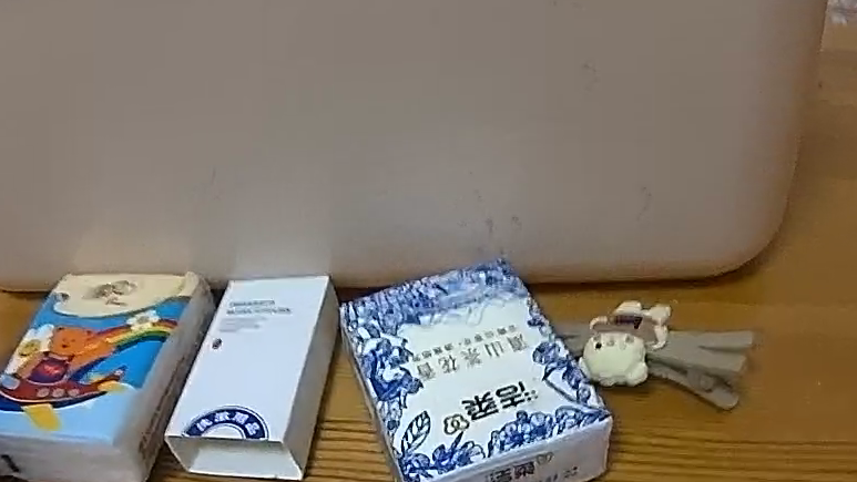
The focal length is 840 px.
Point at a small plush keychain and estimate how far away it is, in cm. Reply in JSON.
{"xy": [623, 347], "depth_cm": 19.8}
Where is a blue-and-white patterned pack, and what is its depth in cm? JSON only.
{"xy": [488, 418], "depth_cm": 18.0}
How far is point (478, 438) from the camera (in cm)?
17.7
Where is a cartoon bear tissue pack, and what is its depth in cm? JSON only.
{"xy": [88, 387], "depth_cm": 20.7}
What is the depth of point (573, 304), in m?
0.23
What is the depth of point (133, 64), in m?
0.19
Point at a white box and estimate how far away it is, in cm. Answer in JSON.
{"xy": [247, 408], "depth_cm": 20.4}
